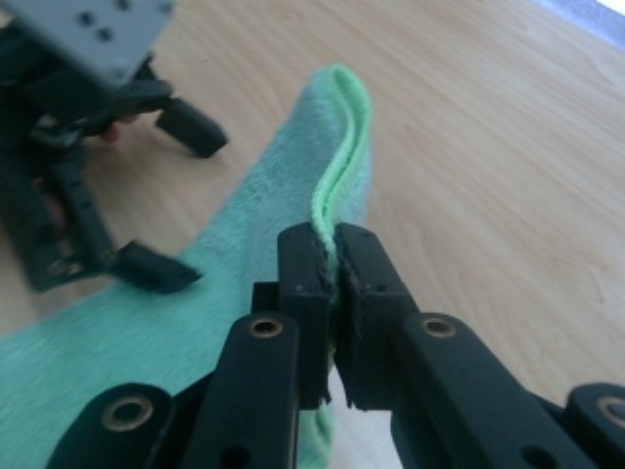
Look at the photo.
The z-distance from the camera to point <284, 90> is thirty-one centimetres.
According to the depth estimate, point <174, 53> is thirty-three centimetres from the camera.
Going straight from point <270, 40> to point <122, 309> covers twenty-five centimetres.
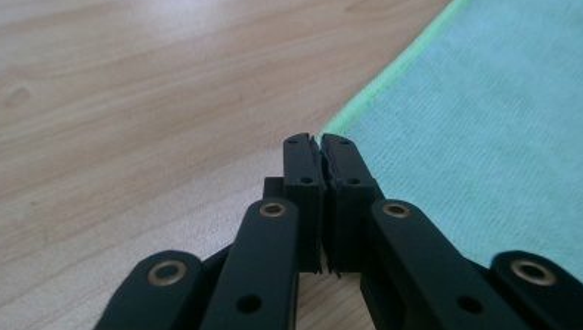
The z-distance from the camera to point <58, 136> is twelve centimetres.
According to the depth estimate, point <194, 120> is thirteen centimetres from the camera.
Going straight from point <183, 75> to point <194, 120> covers two centimetres.
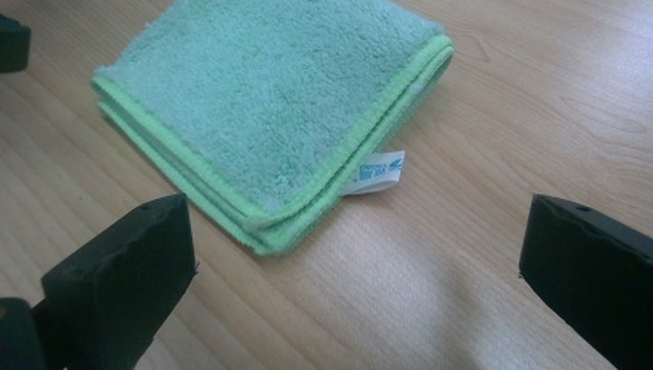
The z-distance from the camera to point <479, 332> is eleven centimetres.
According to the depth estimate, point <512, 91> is sixteen centimetres from the camera.
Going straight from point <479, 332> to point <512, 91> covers eleven centimetres.
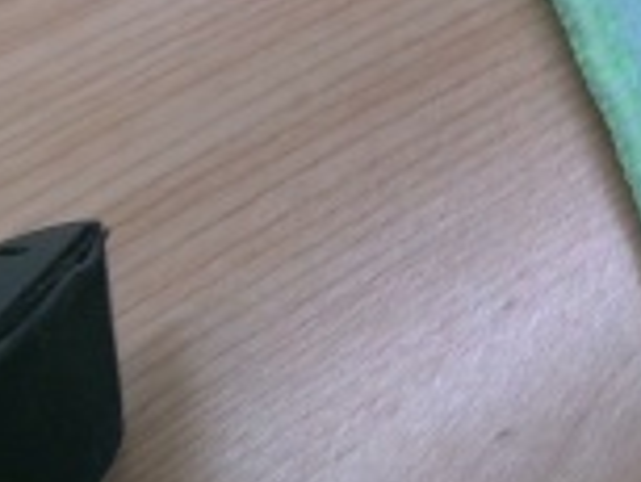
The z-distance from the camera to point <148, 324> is eleven centimetres.
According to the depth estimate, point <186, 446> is eleven centimetres from the camera.
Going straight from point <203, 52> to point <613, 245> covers six centimetres.
